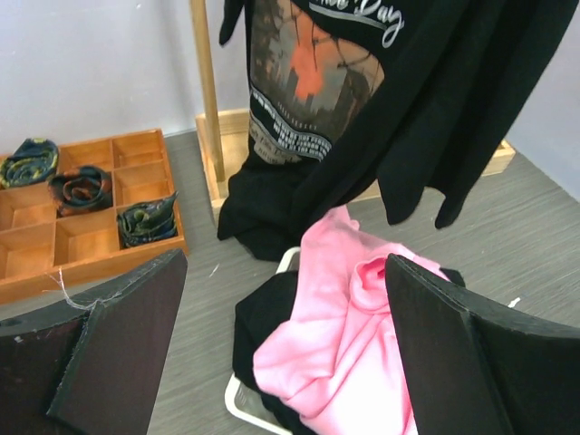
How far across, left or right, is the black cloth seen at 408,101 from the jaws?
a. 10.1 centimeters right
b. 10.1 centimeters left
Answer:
a.
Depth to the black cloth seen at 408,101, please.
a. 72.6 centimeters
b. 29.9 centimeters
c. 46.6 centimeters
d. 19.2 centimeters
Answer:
b.
